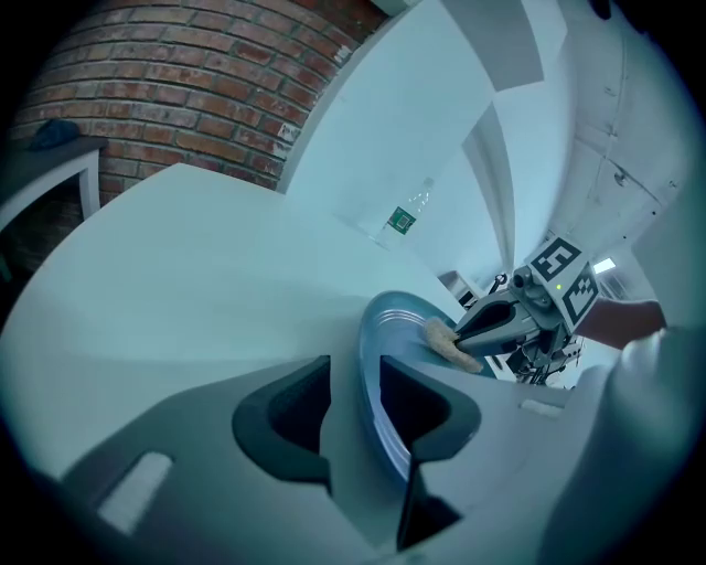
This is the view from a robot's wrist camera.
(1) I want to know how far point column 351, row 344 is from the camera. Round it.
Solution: 16cm
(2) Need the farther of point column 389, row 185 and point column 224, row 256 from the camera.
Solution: Point column 389, row 185
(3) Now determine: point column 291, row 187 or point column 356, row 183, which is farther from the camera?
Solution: Point column 356, row 183
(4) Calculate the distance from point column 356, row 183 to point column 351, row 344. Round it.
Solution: 42cm
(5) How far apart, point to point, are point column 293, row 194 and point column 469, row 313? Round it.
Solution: 44cm
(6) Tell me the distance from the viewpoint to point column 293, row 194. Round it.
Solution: 37cm
